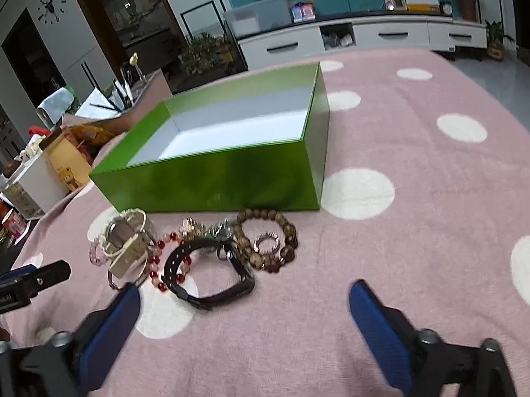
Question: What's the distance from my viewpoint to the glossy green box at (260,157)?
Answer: 19.6cm

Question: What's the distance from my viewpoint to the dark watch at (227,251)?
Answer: 21.6cm

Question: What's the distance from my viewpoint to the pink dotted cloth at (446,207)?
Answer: 17.4cm

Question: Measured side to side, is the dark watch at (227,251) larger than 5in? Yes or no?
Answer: no

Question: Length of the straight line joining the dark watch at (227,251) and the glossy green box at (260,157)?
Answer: 8.1cm

